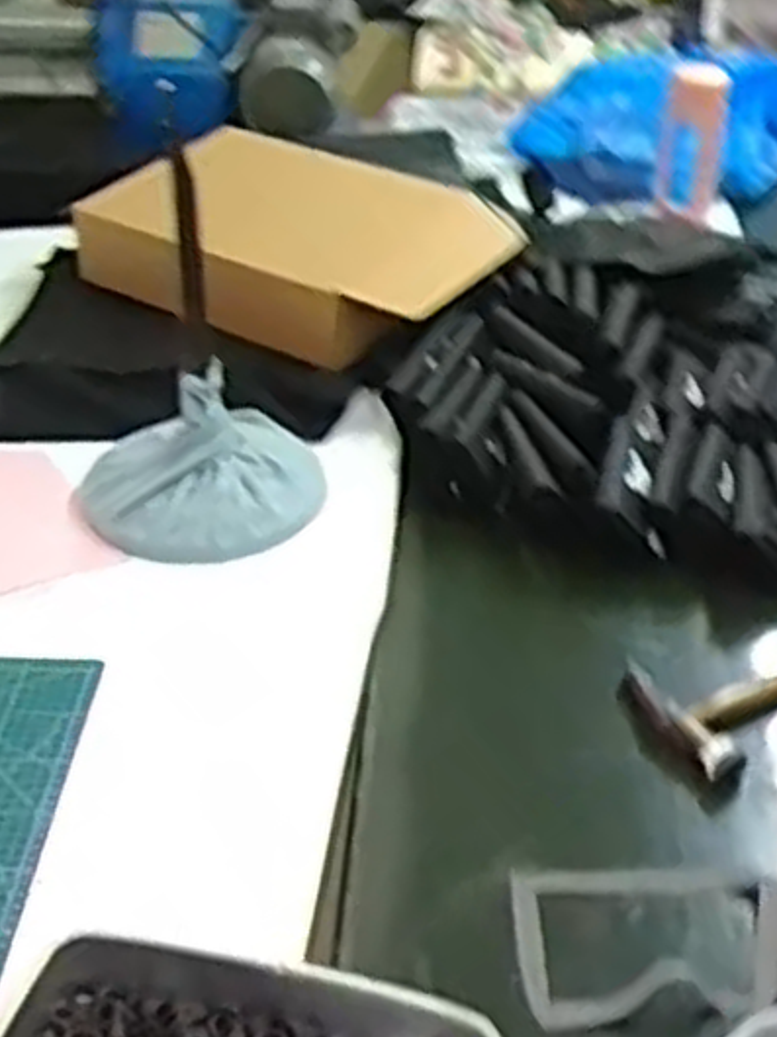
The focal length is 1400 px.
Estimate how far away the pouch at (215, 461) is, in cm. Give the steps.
Endpoints: (265, 414), (128, 555)
Physical span ≈ 16.9 cm
Apparent span = sqrt((265 - 128)^2 + (555 - 414)^2) = 197 px
Distance from the camera = focal length * physical span / apparent span = 1400 * 16.9 / 197 = 120.1 cm
